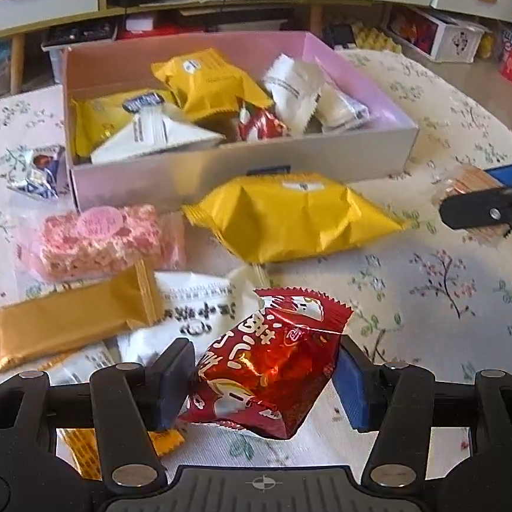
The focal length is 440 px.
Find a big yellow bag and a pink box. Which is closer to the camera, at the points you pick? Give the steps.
Big yellow bag: at (282, 217), depth ≈ 23.1 cm
Pink box: at (167, 180), depth ≈ 26.1 cm
Depths: 23.1 < 26.1
Closer to the camera: big yellow bag
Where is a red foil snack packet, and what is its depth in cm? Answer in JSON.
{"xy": [259, 380], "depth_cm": 12.6}
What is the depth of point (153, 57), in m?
0.385
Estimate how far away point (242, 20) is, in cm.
109.0
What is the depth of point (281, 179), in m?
0.236
